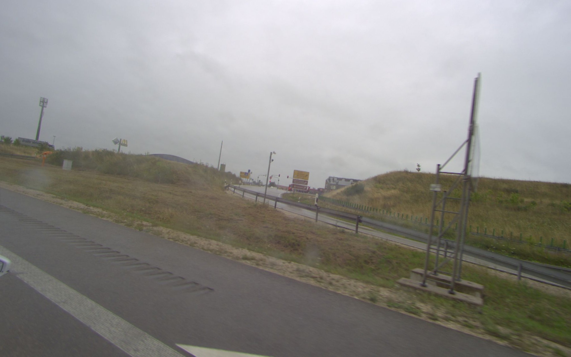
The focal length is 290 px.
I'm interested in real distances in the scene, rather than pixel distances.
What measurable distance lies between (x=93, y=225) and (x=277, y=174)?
51.4 m

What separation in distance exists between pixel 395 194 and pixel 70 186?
55.2 meters

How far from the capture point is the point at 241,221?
11714mm

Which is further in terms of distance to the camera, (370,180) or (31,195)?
(370,180)

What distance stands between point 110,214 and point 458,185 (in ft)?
32.2

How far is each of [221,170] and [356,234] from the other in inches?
2257

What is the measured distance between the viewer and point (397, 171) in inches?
2935

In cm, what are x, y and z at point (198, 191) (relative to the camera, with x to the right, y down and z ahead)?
(-736, 41, 2452)

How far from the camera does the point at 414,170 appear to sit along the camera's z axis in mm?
72306

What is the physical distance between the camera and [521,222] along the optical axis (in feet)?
128

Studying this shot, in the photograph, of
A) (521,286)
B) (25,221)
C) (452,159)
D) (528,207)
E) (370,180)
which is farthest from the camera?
(370,180)

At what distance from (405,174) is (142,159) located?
2256 inches

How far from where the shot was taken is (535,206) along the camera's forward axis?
1781 inches

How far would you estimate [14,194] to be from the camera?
10422 millimetres

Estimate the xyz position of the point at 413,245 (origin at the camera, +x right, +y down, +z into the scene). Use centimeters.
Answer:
(497, 223, 1148)

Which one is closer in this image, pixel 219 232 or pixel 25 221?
pixel 25 221

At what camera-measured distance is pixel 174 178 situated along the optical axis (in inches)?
1194

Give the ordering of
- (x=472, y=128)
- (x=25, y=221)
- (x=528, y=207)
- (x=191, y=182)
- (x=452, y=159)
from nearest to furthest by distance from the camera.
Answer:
(x=472, y=128)
(x=452, y=159)
(x=25, y=221)
(x=191, y=182)
(x=528, y=207)

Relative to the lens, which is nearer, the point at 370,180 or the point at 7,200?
the point at 7,200

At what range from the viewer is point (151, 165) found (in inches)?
1486

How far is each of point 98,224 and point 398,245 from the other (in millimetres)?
9002

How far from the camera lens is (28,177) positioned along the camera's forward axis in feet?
65.1

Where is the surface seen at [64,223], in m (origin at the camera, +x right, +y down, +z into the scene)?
(-5.17, 0.83, 6.81)
